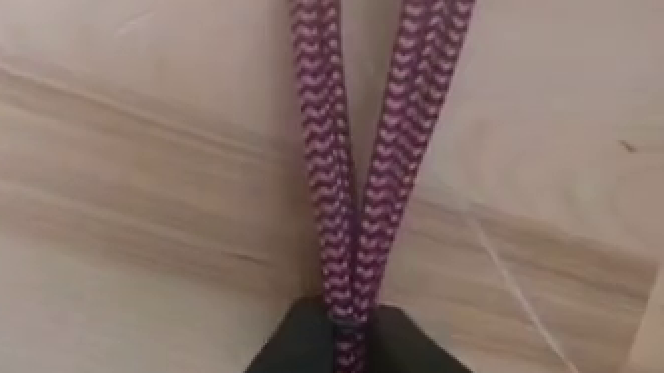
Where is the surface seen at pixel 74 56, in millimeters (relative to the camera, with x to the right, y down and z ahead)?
(-36, -18, 88)

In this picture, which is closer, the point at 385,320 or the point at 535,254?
the point at 385,320

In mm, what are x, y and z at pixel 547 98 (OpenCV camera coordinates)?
(35, -14, 110)

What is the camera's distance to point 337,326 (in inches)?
3.59

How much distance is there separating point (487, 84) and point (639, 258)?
0.045m

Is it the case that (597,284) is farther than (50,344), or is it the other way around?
(597,284)

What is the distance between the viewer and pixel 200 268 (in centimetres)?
9.8

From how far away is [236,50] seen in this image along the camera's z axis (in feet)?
0.310

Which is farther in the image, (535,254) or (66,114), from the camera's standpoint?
(535,254)

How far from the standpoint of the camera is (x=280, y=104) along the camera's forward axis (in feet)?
0.320

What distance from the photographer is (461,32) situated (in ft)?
0.324

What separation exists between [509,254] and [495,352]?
0.059 ft

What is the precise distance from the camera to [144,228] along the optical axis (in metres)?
0.095

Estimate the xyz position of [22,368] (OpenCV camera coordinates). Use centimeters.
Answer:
(-4.6, 2.7, 9.3)

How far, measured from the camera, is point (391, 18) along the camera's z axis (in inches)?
3.96

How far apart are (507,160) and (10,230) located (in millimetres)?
78

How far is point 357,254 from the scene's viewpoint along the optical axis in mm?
98

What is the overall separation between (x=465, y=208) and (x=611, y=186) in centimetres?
2.8

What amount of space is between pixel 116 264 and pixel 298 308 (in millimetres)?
28

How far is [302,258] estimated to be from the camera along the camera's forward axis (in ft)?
0.335
